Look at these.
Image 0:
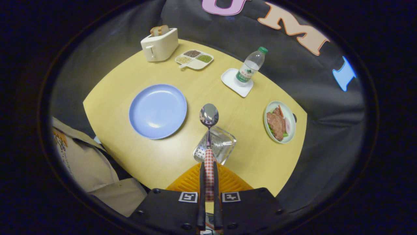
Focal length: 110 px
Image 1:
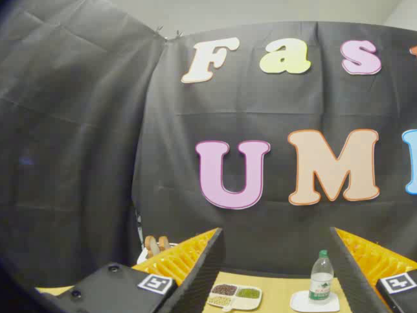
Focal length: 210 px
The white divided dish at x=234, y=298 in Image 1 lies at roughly 509 millimeters from the camera.
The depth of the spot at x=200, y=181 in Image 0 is 92 millimeters.
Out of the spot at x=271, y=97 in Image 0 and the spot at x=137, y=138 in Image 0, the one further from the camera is the spot at x=271, y=97 in Image 0.
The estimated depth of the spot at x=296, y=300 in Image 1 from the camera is 462 millimeters.
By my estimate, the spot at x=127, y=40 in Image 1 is 992 millimeters from the camera.
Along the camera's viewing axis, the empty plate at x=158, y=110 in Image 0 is 339 millimeters out.
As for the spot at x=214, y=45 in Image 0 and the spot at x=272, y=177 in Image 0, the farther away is the spot at x=214, y=45 in Image 0.
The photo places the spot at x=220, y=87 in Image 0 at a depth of 419 millimeters.
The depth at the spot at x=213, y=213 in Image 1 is 854 millimeters.
